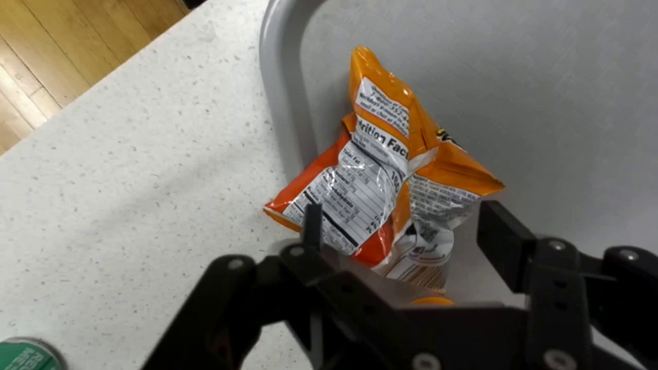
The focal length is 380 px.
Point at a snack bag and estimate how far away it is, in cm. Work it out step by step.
Pixel: (396, 181)
Edge pixels: (351, 254), (429, 116)
Apparent size = √((429 - 351)² + (254 - 116)²) = 159 px
Real size ≈ 7.9 cm
Distance from the camera = focal length · real size / apparent size = 380 · 7.9 / 159 = 18.9 cm
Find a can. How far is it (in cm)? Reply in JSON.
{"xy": [26, 352], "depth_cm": 27.6}
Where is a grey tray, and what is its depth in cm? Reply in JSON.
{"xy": [528, 71], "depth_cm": 21.6}
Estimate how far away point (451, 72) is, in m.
0.22
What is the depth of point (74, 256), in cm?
26.1
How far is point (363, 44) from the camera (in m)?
0.21
